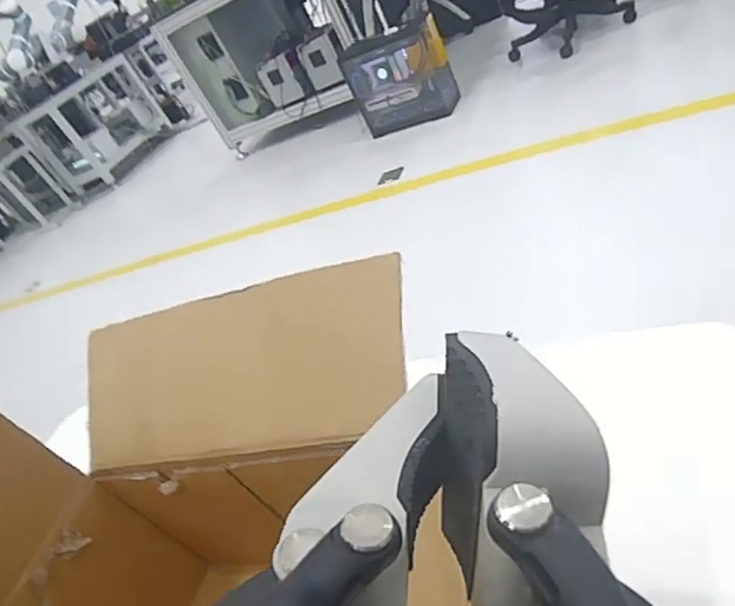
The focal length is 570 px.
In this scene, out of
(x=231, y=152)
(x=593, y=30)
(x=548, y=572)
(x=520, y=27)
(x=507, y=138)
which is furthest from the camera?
(x=231, y=152)

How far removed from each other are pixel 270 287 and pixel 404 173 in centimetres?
232.0

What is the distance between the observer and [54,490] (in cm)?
46.1

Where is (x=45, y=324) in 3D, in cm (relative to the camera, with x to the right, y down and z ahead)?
(-175.5, 13.2, 335.5)

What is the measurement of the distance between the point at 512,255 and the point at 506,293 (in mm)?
185

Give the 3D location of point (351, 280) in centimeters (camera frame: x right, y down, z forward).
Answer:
(-1.2, -1.4, 39.7)

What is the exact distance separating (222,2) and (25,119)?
6.879ft

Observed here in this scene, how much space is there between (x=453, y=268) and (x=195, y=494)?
1.56m

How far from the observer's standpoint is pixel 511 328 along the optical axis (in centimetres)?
156.4

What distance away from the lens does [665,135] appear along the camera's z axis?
6.324ft

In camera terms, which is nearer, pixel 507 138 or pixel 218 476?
pixel 218 476

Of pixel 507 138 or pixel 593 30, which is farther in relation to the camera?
pixel 593 30

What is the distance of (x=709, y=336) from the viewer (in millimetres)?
468

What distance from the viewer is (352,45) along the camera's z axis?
298.0 centimetres

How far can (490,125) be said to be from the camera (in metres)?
2.63

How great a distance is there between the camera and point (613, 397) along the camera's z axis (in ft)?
1.54

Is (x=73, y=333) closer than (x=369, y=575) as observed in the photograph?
No

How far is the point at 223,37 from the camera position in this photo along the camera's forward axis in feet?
11.91

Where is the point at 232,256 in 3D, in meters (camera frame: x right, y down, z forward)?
(-0.637, -0.202, 2.838)

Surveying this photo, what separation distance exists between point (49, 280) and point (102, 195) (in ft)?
4.14

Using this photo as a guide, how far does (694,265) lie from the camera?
1.41 metres

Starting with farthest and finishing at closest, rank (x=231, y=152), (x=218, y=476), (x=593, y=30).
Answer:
(x=231, y=152), (x=593, y=30), (x=218, y=476)

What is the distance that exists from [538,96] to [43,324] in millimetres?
2876
